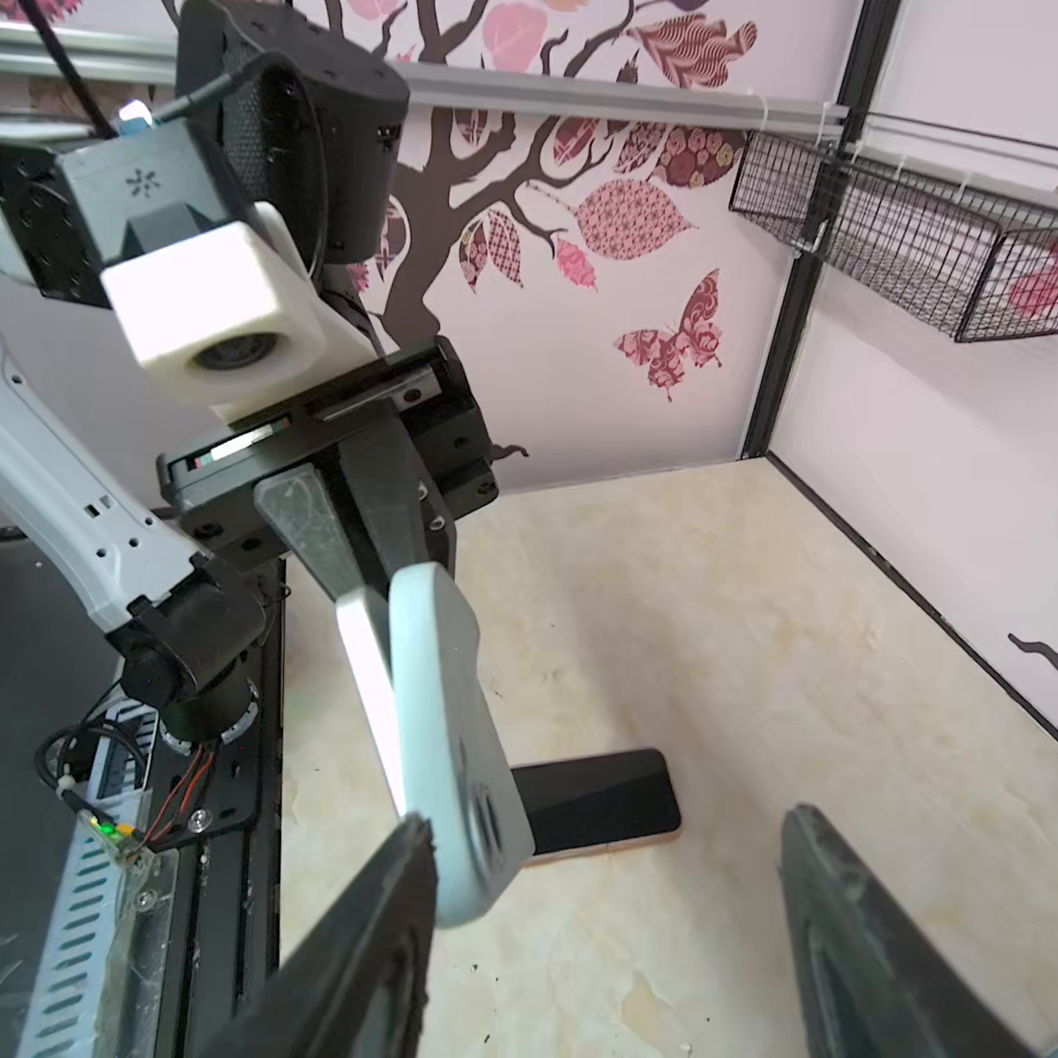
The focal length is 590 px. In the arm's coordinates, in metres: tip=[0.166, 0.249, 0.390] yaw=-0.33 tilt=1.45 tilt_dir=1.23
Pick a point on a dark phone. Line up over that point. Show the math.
Dark phone: pixel (601, 800)
Going straight down, the gripper lands: below the picture
Gap right in the picture ≈ 0.050 m
Gap up in the picture ≈ 0.227 m
Picture right, in the arm's axes = (cos(yaw), sin(yaw)) = (cos(-0.33), sin(-0.33)) = (0.946, -0.324)
Picture up, in the arm's axes = (-sin(yaw), cos(yaw)) = (0.324, 0.946)
Move = gap right · picture right + gap up · picture up = 0.050 · (0.946, -0.324) + 0.227 · (0.324, 0.946) = (0.121, 0.199) m
Target = tip + move = (0.166, 0.249) + (0.121, 0.199) = (0.287, 0.448) m
Length of the move = √(0.121² + 0.199²) = 0.233 m
Already lined up (within 0.02 m)? 0.233 ≥ 0.02, so no
